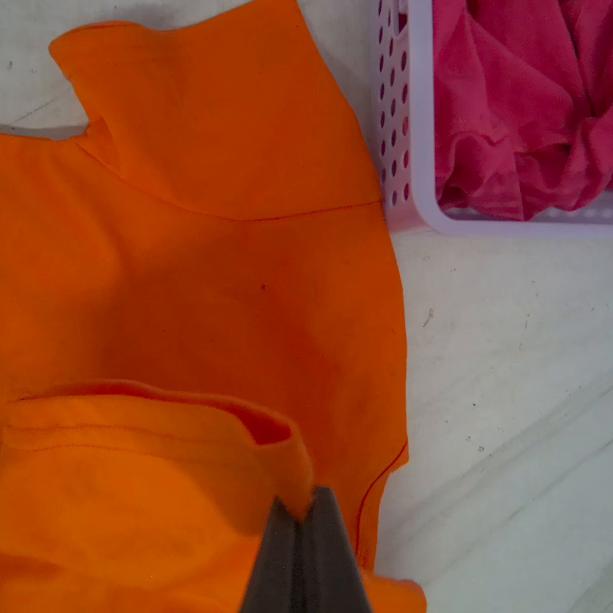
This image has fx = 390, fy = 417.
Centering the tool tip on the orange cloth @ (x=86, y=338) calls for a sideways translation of 12 cm left.
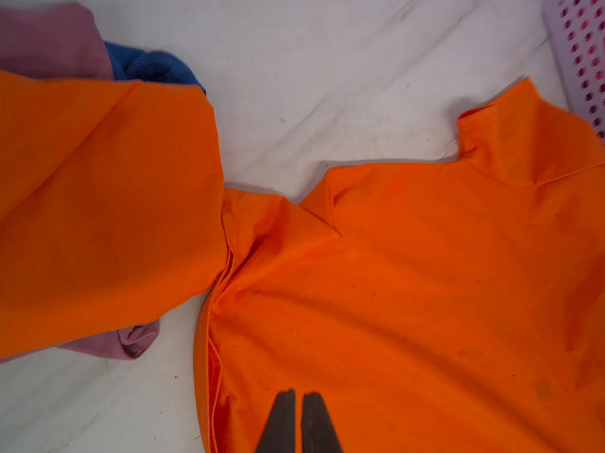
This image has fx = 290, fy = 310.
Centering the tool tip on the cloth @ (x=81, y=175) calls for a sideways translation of 14 cm left.
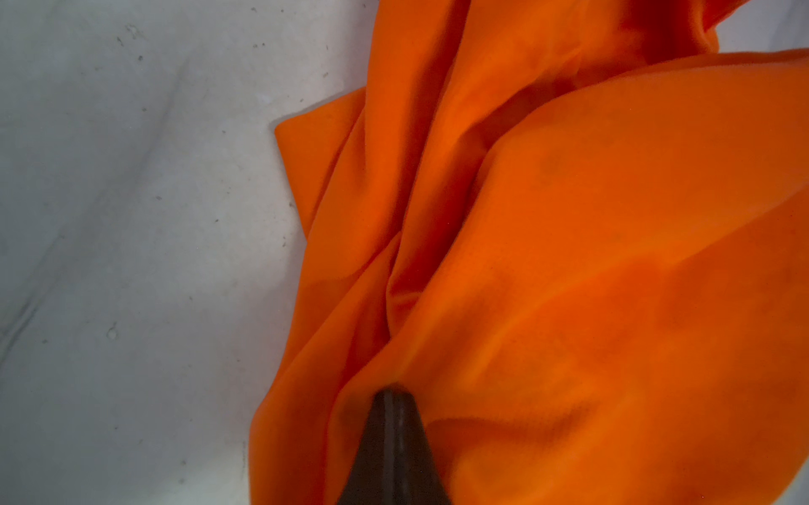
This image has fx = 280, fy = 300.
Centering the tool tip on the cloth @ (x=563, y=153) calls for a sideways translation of 5 cm right.
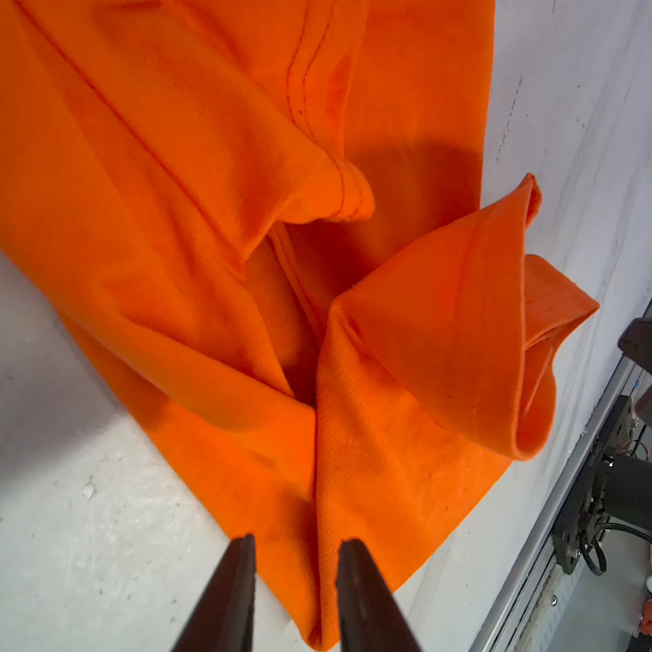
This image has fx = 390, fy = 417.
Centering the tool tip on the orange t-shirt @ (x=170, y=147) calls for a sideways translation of 4 cm left.
